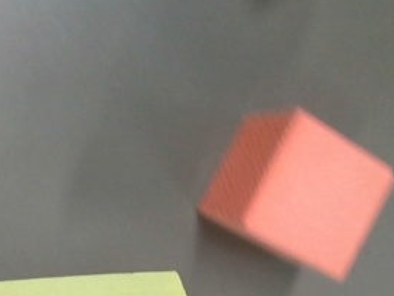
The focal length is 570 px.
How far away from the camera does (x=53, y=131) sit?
0.970 ft

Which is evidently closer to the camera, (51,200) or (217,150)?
(51,200)

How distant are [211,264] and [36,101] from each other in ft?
0.441

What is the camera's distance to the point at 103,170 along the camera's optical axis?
12.01 inches

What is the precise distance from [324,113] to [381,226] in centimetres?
8.0

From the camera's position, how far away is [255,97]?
33.7 cm

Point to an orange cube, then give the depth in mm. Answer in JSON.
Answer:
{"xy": [296, 191], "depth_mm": 279}

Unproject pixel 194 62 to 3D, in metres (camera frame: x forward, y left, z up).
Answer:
(0.324, 0.003, 0.046)

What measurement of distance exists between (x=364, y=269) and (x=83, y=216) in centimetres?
18.0

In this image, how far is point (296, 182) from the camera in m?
0.279

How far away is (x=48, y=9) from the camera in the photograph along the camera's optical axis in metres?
0.296

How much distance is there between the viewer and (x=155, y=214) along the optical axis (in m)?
0.315

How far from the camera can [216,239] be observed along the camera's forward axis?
1.077 feet

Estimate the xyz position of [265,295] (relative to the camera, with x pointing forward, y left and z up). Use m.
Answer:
(0.339, -0.041, -0.088)

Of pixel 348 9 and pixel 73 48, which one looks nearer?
pixel 73 48

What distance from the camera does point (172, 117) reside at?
31.9cm

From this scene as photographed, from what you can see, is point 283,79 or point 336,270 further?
point 283,79

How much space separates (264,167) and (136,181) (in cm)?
7.2
